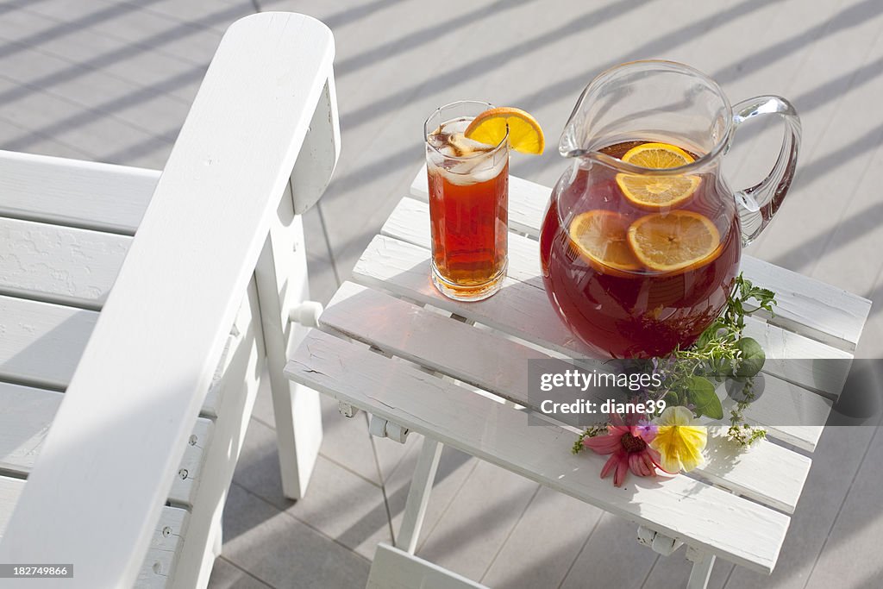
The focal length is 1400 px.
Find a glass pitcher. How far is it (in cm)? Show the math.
Location: (654, 207)
Edges: (609, 355), (696, 72)
Apparent size = √((696 − 609)² + (355 − 72)²) = 296 px
True size ≈ 21.9 cm
Distance = focal length × true size / apparent size = 1400 × 21.9 / 296 = 103.6 cm
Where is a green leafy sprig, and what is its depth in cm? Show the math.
Location: (716, 364)
Edges: (577, 452), (771, 291)
Apparent size = √((771 − 577)² + (452 − 291)²) = 252 px
True size ≈ 20.0 cm
Distance = focal length × true size / apparent size = 1400 × 20.0 / 252 = 111.1 cm
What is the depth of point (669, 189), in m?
1.005
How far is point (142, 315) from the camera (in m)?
1.016
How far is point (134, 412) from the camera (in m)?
0.970
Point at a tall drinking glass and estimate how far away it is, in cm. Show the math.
Location: (467, 203)
Edges: (460, 101), (472, 300)
Apparent size = √((472 − 460)² + (300 − 101)²) = 199 px
True size ≈ 15.8 cm
Distance = focal length × true size / apparent size = 1400 × 15.8 / 199 = 111.2 cm
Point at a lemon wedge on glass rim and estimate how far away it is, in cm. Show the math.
Location: (516, 129)
Edges: (470, 122), (545, 139)
Apparent size = √((545 − 470)² + (139 − 122)²) = 77 px
True size ≈ 5.9 cm
Distance = focal length × true size / apparent size = 1400 × 5.9 / 77 = 107.3 cm
